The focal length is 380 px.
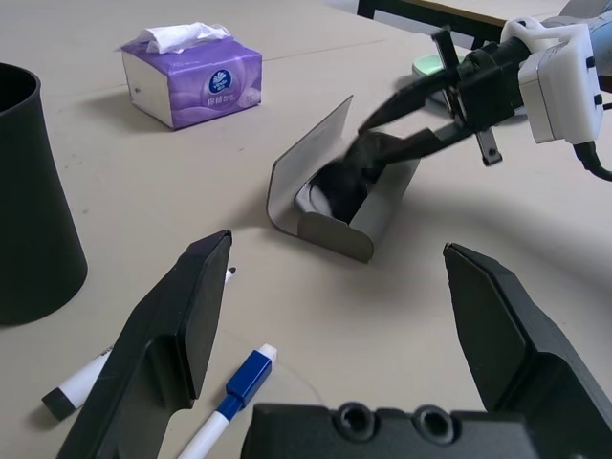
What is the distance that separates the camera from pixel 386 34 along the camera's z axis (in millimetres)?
773

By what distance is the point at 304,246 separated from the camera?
27.8 centimetres

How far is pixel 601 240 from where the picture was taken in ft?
1.036

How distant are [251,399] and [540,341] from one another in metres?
0.151

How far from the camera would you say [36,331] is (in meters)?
0.207

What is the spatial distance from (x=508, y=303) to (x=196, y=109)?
0.372 m

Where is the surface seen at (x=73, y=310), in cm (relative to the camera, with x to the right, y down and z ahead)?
(-13.8, 4.6, 21.9)

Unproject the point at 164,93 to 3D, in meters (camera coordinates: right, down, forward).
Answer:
(-0.139, -0.137, 0.366)

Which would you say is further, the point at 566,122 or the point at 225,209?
the point at 225,209

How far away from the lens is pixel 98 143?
1.173ft

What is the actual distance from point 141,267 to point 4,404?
0.099 metres

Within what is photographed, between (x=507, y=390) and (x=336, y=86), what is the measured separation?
50.1cm

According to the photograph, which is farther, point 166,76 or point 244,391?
point 166,76

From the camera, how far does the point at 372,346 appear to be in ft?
0.724

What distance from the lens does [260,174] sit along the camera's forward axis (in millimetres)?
344

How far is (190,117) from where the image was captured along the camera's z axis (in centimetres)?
38.8

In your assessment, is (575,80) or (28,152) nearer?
(28,152)

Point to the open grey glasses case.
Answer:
(335, 191)
